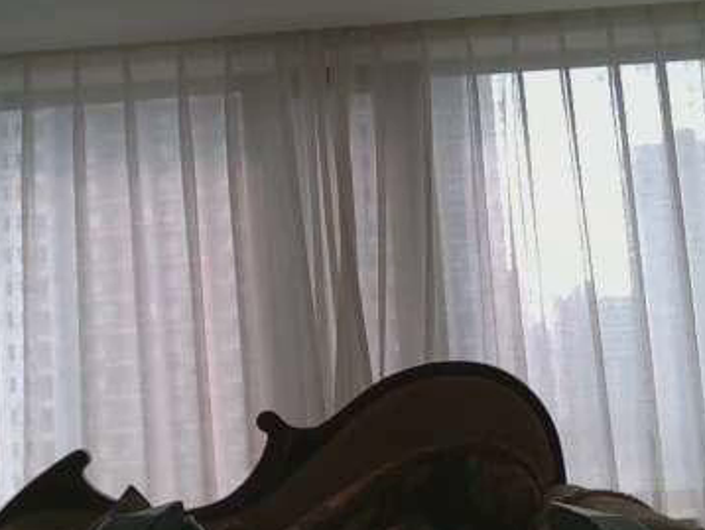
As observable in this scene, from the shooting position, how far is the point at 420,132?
9.411 ft

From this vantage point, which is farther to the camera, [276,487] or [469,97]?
[469,97]

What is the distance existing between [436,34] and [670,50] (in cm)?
85.4

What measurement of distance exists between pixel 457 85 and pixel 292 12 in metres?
0.680

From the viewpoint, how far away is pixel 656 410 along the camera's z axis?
2.660 metres

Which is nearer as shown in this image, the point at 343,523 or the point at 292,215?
the point at 343,523

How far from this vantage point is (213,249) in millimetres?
2770

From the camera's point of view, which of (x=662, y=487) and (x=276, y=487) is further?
(x=662, y=487)

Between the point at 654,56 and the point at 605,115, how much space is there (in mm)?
289

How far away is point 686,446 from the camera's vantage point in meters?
2.635

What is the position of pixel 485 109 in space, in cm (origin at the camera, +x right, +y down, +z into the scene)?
(48.3, -56.2, 287.9)

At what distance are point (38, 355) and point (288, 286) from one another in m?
0.934

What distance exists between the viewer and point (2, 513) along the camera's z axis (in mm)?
2040

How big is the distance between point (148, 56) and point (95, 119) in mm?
305

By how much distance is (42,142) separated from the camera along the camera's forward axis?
2.833 metres

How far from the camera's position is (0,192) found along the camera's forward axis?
9.191 ft

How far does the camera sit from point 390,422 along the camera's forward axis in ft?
6.691

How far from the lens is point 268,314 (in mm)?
2731

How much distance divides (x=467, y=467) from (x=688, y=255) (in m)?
1.420

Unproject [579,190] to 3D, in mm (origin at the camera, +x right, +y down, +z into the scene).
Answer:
(815, -264, 2812)

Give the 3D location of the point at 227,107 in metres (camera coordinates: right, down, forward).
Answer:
(-0.458, -0.572, 2.858)
